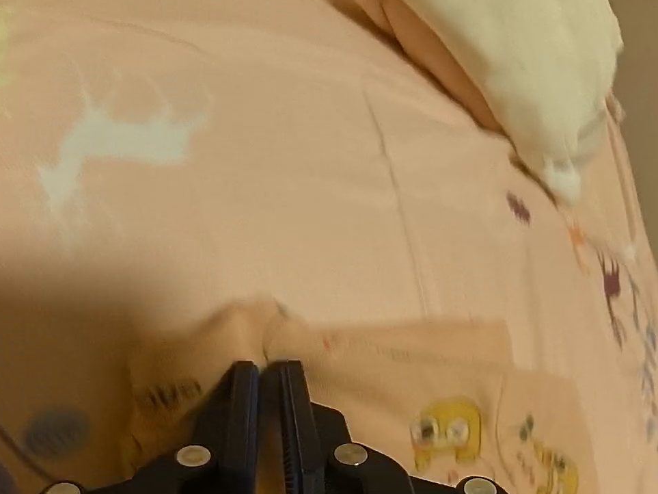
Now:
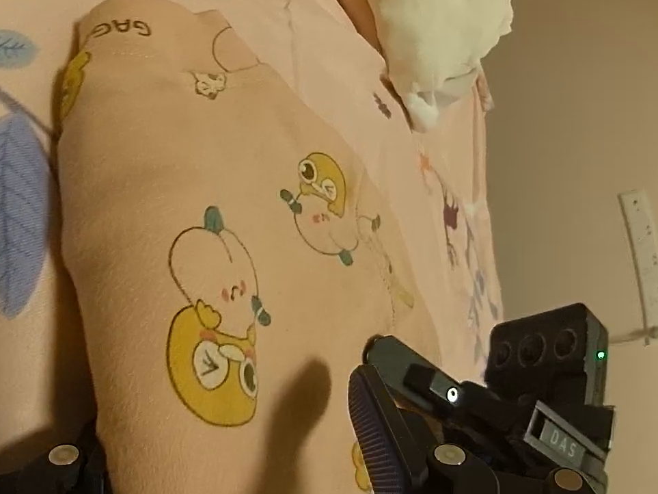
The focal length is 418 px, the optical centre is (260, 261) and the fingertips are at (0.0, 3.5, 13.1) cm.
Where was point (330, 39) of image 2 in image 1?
[444, 159]
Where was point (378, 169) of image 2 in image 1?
[525, 302]
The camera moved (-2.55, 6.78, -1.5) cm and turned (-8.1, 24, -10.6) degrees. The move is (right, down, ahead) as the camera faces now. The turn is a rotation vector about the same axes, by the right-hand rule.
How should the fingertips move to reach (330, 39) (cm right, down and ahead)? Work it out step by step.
Match in image 1: (444, 159)
Lens distortion: too large to triangulate
Estimated depth ≈ 25.0 cm
Right of the camera ≈ 4.7 cm
Down from the camera ≈ -14.9 cm
Offset = (right, down, depth) - fingertips = (4.7, -14.9, 25.0) - (0.0, 3.5, 13.1) = (4.7, -18.4, 11.9) cm
Would the fingertips close on that exact spot? no
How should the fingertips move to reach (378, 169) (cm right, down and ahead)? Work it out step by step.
Match in image 1: (525, 302)
Lens distortion: too large to triangulate
Estimated depth ≈ 26.1 cm
Right of the camera ≈ 7.7 cm
Down from the camera ≈ -6.0 cm
Offset = (right, down, depth) - fingertips = (7.7, -6.0, 26.1) - (0.0, 3.5, 13.1) = (7.7, -9.5, 13.0) cm
Would the fingertips close on that exact spot? no
